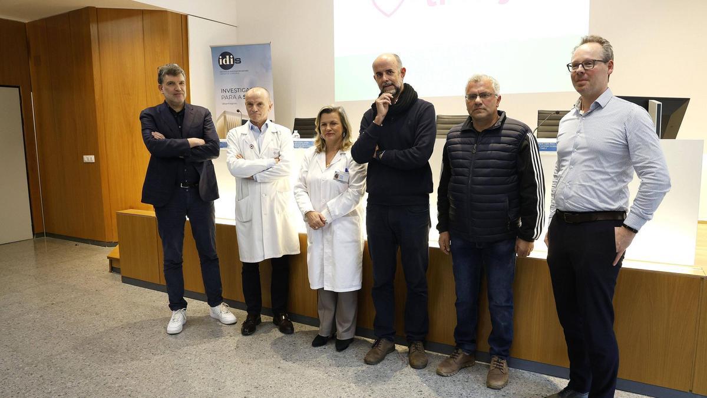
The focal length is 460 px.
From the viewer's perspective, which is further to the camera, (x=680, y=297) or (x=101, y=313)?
(x=101, y=313)

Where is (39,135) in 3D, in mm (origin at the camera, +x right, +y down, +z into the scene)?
(-4301, -872, 6246)

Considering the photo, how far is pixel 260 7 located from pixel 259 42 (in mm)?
620

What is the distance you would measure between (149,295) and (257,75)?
3.35m

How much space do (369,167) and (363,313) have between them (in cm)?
101

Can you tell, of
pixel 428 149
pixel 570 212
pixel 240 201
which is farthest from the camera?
pixel 240 201

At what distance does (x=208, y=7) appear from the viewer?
6.30 metres

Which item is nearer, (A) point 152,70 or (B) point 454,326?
(B) point 454,326

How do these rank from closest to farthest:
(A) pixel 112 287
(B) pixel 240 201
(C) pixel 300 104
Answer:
(B) pixel 240 201 < (A) pixel 112 287 < (C) pixel 300 104

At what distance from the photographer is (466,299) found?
95.6 inches

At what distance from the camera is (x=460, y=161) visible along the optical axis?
2.32 metres

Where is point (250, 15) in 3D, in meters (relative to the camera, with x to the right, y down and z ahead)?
(-1.50, -2.67, 6.62)

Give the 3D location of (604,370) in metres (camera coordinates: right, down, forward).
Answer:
(1.05, 0.71, 1.90)

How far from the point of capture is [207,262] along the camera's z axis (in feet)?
10.6

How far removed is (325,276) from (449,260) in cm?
74

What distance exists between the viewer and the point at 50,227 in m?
6.35

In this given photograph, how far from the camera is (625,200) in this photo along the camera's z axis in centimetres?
187

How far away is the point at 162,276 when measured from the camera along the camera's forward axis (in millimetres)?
3934

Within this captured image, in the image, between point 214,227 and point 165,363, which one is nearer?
point 165,363

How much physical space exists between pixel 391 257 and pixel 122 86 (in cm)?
478

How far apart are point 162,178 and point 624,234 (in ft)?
8.67

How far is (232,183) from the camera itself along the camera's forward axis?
3982mm

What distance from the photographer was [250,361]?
2680mm
